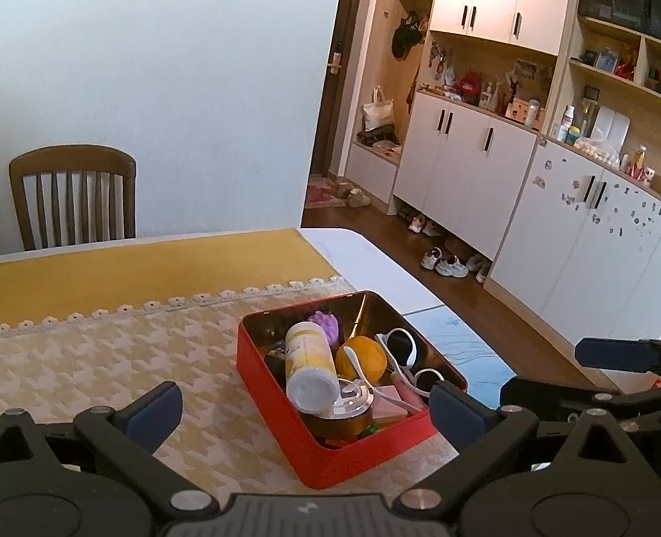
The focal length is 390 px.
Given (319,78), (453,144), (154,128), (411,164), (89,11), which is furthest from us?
(411,164)

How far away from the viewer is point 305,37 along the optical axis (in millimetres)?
1179

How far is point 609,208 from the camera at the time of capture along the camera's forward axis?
1497 millimetres

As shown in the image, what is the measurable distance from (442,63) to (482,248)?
1328 millimetres

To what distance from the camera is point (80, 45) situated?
0.826 meters

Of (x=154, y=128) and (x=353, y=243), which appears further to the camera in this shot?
(x=154, y=128)

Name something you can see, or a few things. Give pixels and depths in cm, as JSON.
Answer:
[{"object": "tin", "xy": [347, 459], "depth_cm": 29.1}, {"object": "bottle", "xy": [308, 366], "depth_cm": 31.1}]

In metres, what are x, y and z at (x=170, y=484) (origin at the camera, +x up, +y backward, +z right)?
(-0.039, -0.060, -0.029)

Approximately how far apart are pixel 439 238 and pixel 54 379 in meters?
2.527

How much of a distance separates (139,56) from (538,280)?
2.052m

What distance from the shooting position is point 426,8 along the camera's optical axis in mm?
2521

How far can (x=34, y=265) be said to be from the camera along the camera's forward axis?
47.4 cm

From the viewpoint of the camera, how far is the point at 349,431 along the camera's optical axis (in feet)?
1.076

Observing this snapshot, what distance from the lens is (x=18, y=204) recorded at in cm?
91.5

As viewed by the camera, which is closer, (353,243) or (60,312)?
(60,312)

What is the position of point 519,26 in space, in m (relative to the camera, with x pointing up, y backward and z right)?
(1.340, -1.673, 1.059)

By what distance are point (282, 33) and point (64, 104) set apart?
73.0 centimetres

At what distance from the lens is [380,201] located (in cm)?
296.2
